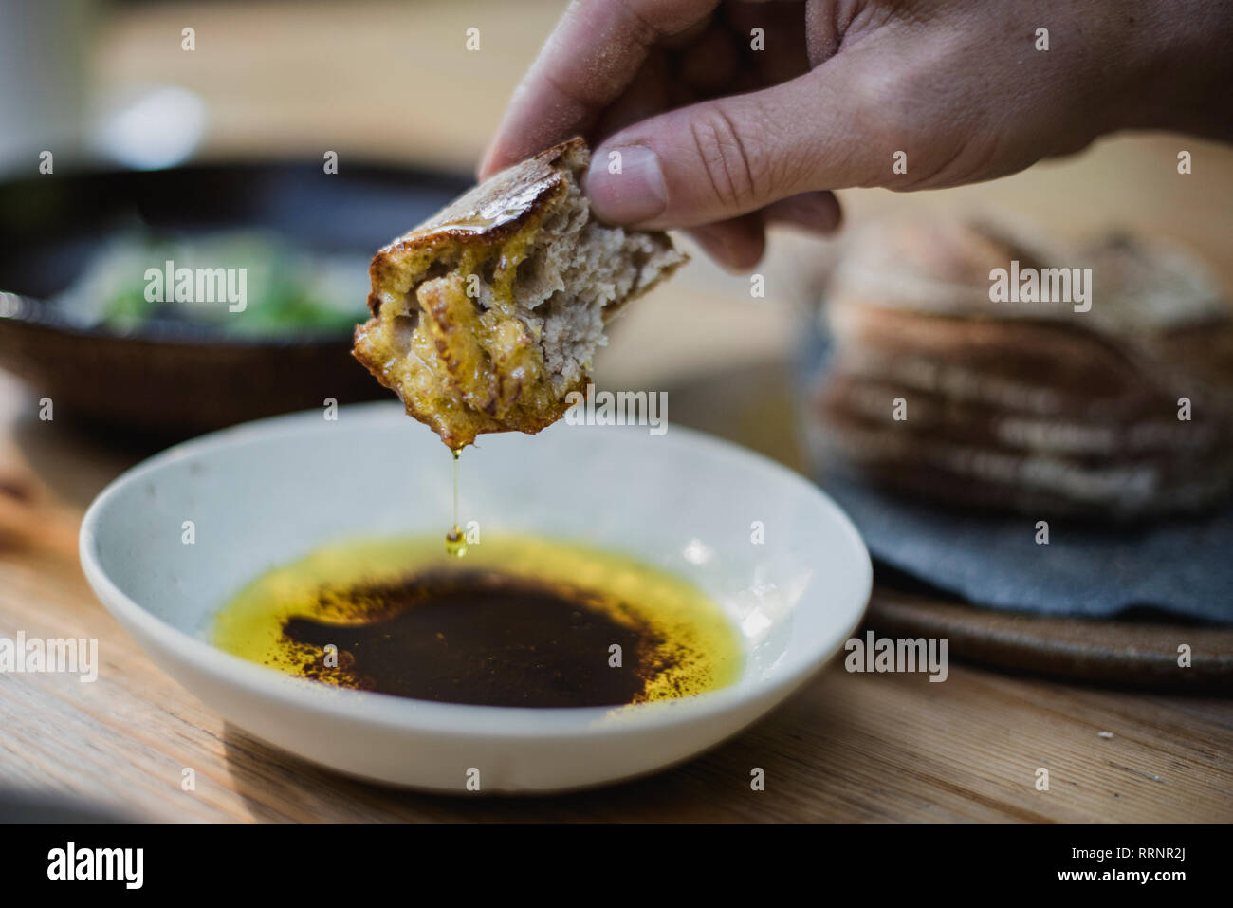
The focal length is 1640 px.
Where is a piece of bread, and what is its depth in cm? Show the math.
Location: (504, 299)
Edge pixels: (397, 393), (595, 220)
Apparent size = √((595 − 397)² + (393 − 220)²) = 263 px
Actual size ≈ 5.0 cm
Distance = focal length × actual size ÷ apparent size = 1640 × 5.0 ÷ 263 = 31.2 cm
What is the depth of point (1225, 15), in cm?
32.8
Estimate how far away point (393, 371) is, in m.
0.317
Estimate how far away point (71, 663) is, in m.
0.324
